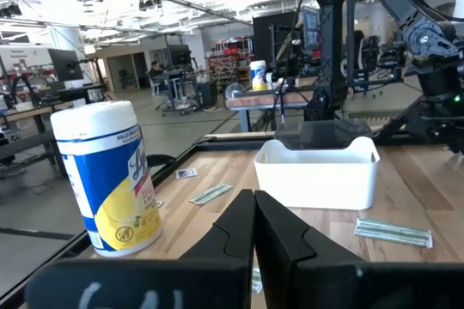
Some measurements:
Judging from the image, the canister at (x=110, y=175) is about 8 inches long.
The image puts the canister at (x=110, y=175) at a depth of 14 inches.
